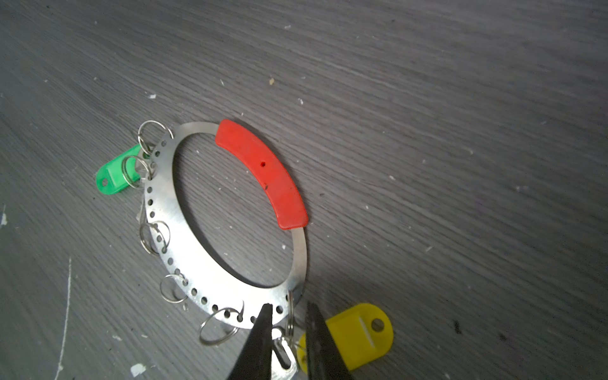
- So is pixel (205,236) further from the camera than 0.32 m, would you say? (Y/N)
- N
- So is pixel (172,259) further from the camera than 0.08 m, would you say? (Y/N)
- Y
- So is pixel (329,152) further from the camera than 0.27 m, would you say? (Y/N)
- N
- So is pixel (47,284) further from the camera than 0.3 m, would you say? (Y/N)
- N
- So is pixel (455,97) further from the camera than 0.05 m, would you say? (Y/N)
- Y
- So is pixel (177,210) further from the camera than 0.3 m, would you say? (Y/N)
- N
